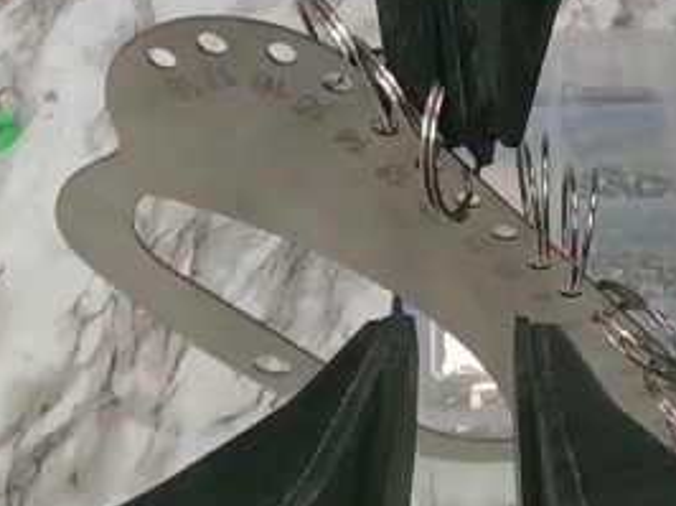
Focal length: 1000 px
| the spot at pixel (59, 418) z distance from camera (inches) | 17.6 |
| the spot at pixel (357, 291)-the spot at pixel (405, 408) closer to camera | spot at pixel (405, 408) |
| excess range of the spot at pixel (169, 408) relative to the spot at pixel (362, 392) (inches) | 12.9 |
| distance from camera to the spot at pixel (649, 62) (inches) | 20.1 |
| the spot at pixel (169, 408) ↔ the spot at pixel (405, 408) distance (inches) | 12.2 |
